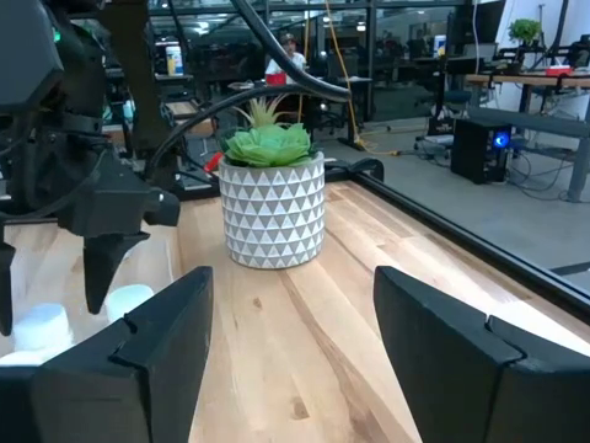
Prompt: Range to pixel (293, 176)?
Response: 0.448m from the camera.

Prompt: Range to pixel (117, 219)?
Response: 0.253m from the camera.

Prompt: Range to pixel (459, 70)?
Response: 3.649m from the camera.

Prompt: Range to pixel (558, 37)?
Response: 3.624m from the camera.

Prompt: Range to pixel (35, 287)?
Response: 0.455m from the camera.

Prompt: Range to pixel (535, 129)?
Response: 3.098m from the camera.

